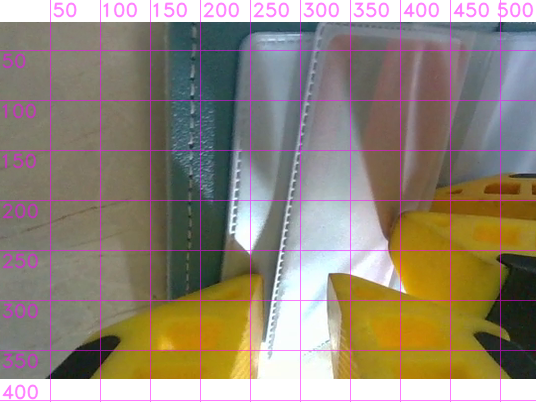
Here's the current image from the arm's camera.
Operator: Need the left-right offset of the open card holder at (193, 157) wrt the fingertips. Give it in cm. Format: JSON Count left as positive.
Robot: {"left_cm": 1.9}
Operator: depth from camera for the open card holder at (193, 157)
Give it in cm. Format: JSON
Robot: {"value_cm": 7.1}
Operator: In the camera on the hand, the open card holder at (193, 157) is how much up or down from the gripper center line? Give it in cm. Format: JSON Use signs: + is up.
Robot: {"up_cm": 3.9}
